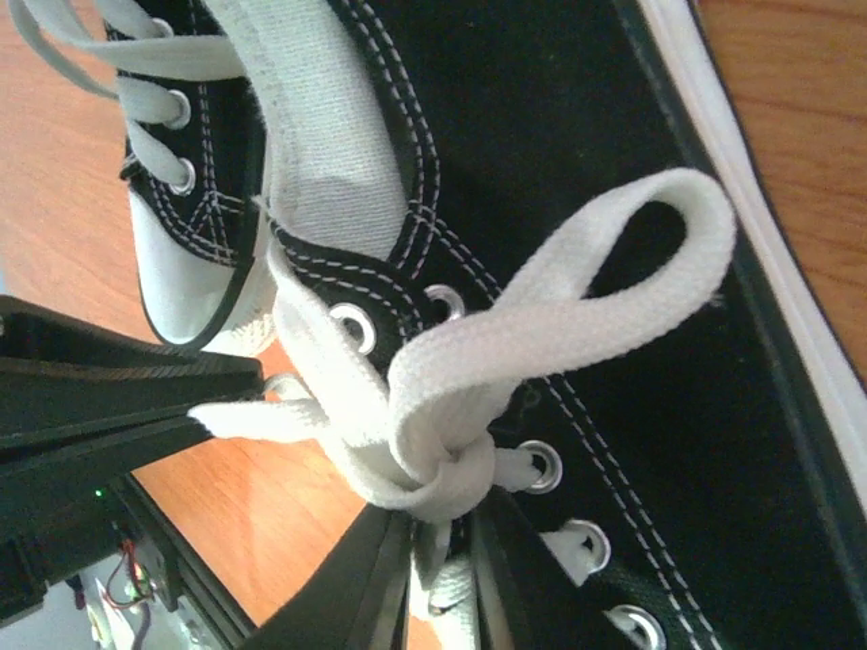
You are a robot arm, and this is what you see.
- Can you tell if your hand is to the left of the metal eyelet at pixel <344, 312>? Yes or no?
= No.
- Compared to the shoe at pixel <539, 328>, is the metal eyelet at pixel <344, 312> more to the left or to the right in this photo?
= left
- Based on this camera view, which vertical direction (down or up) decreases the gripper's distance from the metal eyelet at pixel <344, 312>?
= up
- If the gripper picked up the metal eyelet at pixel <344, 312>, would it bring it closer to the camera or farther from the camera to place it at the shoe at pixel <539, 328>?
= closer
